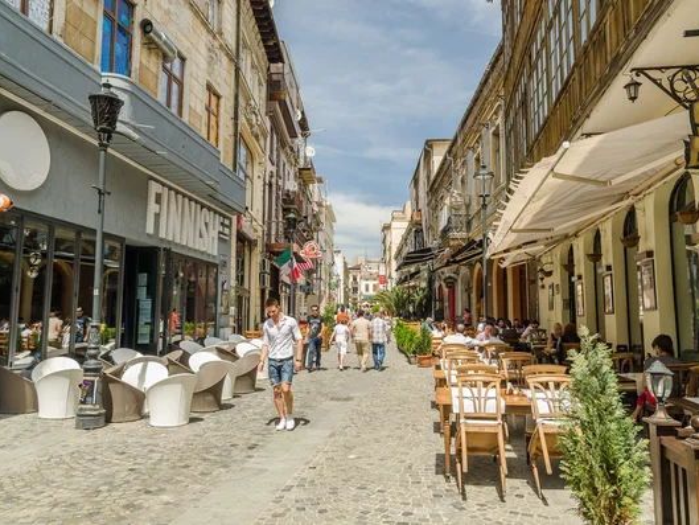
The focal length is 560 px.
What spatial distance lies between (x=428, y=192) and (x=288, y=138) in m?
14.8

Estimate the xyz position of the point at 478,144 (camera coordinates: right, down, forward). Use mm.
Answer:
(5798, -5265, 24998)

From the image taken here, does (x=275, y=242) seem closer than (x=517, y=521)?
No

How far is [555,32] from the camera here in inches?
480

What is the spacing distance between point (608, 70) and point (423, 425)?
5632 mm

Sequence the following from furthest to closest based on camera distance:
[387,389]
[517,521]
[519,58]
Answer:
[519,58]
[387,389]
[517,521]

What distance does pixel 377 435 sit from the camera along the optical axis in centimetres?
735

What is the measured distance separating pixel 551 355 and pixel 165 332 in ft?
32.0

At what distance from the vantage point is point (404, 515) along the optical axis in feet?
14.4

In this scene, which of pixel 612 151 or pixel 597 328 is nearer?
pixel 612 151

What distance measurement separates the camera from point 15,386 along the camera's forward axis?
8.29m

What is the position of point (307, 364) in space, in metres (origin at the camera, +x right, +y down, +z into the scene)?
(-1.30, 3.14, 17.24)

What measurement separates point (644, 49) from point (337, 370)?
12.0 m

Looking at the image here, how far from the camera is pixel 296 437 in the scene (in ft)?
24.0

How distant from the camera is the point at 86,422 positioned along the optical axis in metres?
7.44

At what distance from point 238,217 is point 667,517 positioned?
62.8 ft

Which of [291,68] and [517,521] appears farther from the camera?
[291,68]

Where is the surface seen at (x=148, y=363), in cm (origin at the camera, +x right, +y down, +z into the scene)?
(-313, 157, 873)

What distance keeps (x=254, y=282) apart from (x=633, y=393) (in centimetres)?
1934

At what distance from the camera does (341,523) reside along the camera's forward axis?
422 centimetres

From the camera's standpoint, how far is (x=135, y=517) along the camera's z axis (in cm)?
432

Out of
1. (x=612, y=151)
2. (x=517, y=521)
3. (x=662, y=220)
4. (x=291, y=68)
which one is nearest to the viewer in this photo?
(x=517, y=521)

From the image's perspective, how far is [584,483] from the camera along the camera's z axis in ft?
11.3
